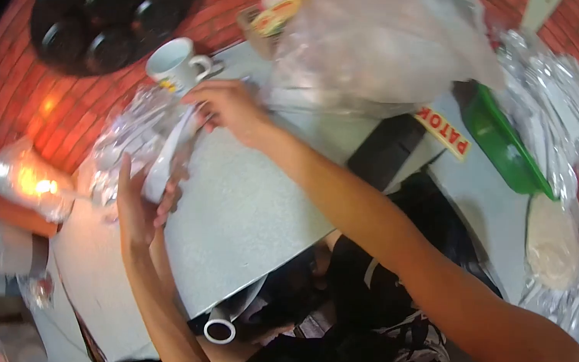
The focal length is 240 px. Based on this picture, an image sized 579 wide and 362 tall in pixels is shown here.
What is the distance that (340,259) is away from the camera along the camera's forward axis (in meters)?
0.49

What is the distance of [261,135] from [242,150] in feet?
0.26

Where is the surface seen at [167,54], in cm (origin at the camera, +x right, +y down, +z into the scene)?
(-21.7, -22.5, 33.0)

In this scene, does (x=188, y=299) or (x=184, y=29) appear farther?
(x=184, y=29)

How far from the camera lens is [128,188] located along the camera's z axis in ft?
0.91

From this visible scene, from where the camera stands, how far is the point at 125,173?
273 mm

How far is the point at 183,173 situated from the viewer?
37.1 centimetres

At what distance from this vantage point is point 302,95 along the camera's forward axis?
310 millimetres

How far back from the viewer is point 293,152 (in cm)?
31.2

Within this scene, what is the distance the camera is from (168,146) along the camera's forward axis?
0.32 meters

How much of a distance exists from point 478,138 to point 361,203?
0.31 metres

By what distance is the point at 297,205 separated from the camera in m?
0.36

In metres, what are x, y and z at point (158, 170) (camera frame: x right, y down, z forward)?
(-0.196, -0.019, 0.313)

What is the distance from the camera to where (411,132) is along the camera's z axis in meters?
0.45

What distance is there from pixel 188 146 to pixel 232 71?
0.19 m

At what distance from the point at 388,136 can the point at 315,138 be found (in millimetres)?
173

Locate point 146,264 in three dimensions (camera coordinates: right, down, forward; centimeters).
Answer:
(-20.6, 11.2, 27.4)

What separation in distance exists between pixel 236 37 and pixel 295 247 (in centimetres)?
44.2

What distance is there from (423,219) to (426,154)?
0.34 meters
